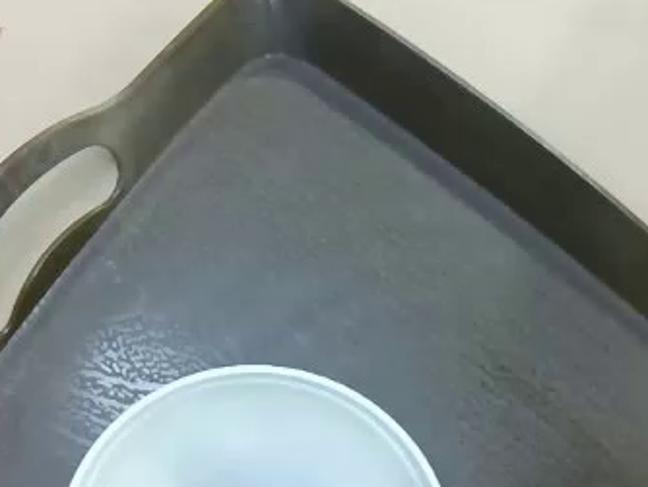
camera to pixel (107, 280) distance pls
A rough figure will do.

250mm

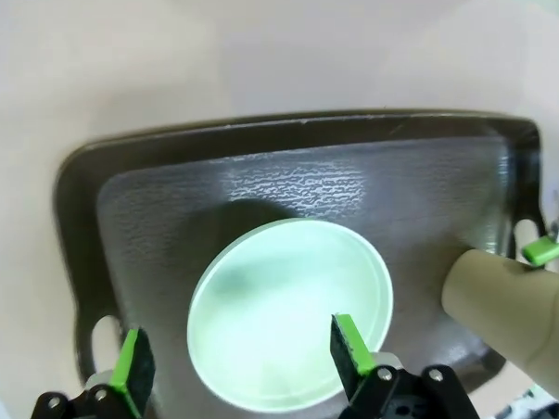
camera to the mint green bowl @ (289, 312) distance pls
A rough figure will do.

215mm

